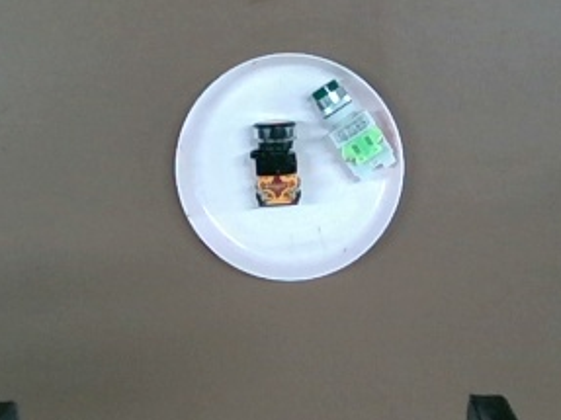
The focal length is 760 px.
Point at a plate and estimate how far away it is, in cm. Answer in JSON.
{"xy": [290, 239], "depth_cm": 63.1}
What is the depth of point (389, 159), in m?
0.61
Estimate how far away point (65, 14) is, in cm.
62.4
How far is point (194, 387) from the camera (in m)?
0.64
